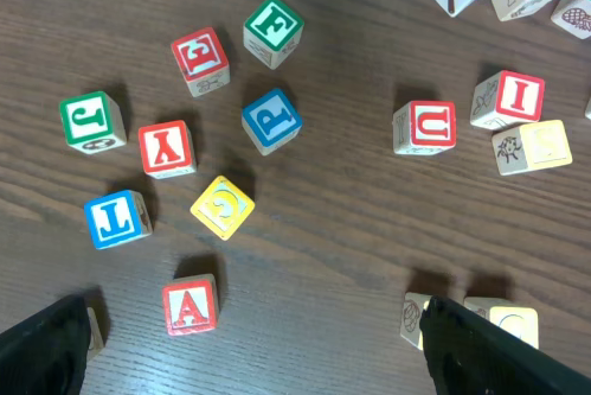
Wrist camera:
- Left or right: which way must the jaws travel to line up with the block at <271, 34>?
- right
- For the next grasp on the yellow cube at <530, 146>, shift left or shift right?
- right
- How far does the TCP still need to travel forward to reach the level of the block at <271, 34>?
- 199 mm
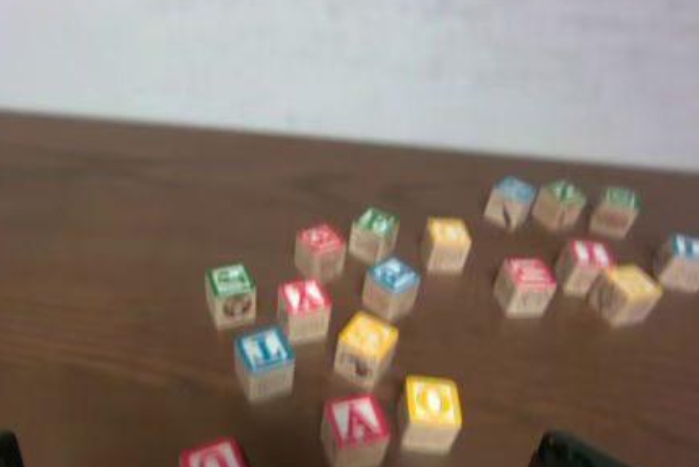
- Left or right: which way must the jaws travel to line up with the yellow cube at <369, 336>?
- right
- How far does the TCP still need to travel forward to reach the level of the yellow cube at <369, 336>?
- 219 mm
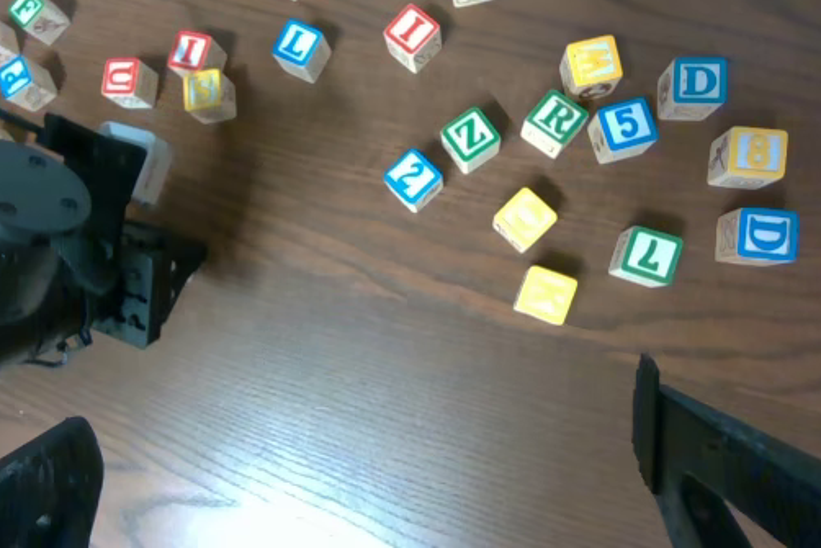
- Left or right: which way must the jaws travel to line up with the yellow cube at <548, 288>?
- right
- How far does the TCP still need to travel forward to reach the level of the block at <749, 149>?
- 248 mm
